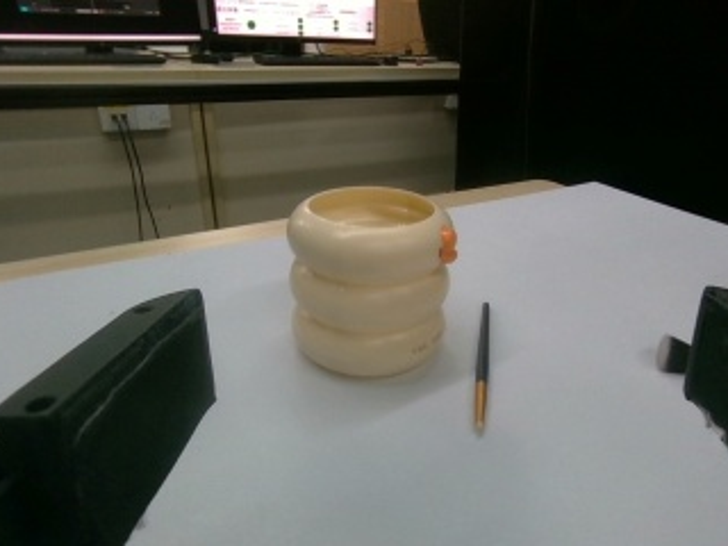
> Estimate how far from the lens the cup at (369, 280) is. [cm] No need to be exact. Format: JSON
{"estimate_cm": 28}
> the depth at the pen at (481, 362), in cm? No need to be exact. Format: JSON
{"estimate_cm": 32}
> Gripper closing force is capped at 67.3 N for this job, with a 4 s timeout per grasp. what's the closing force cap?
67.3 N
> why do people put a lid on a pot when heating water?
A lid traps heat and steam, so the water boils sooner and uses less energy.
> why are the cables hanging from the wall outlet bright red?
They aren't red; the cables hanging from the outlet are black.
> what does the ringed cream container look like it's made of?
It looks like glossy ceramic, or possibly a smooth plastic.
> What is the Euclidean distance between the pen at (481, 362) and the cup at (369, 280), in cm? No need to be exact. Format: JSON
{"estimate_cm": 10}
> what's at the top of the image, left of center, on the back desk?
Those are computer monitors, only partly in frame.
